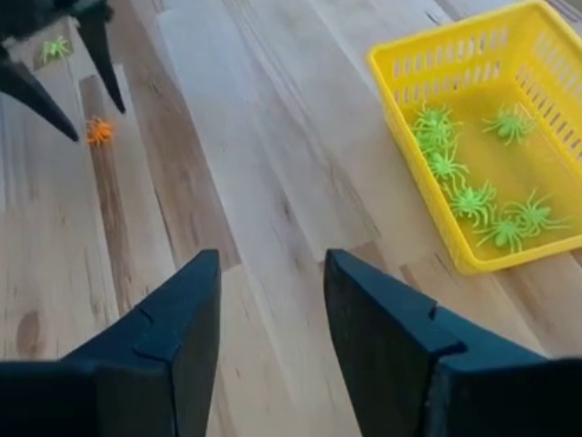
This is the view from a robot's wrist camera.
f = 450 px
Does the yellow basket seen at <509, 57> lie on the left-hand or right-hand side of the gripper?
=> right
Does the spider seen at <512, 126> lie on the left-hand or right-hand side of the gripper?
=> right
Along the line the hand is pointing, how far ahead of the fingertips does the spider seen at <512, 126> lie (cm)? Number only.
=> 19
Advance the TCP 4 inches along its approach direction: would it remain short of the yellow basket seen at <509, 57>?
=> Yep
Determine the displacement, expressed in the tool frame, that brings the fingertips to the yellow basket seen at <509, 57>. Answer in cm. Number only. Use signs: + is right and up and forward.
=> (17, 4, 21)
